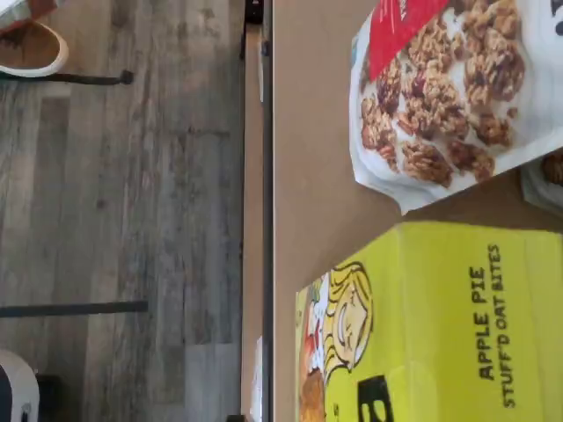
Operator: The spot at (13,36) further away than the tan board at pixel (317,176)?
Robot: Yes.
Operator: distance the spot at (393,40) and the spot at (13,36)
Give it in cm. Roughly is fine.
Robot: From the spot at (393,40) to the spot at (13,36) it is 99 cm.
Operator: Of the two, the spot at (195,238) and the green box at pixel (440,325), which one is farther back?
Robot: Between the spot at (195,238) and the green box at pixel (440,325), the greater distance from the camera belongs to the spot at (195,238).
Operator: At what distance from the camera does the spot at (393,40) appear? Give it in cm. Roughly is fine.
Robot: The spot at (393,40) appears at a camera distance of 26 cm.
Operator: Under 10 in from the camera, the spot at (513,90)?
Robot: Yes.
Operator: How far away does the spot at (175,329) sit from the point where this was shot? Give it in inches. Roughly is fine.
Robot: Relative to the camera, the spot at (175,329) sits at a depth of 38 in.
